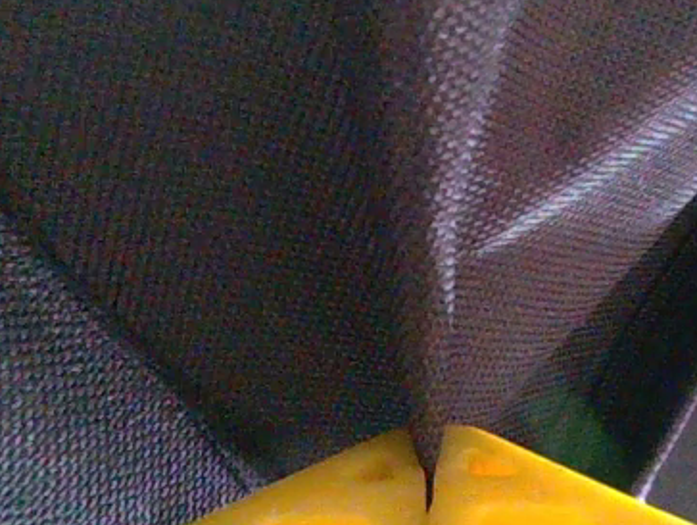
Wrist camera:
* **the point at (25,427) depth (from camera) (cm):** 9
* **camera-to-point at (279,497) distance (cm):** 8
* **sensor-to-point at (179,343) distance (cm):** 10
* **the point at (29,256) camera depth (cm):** 9
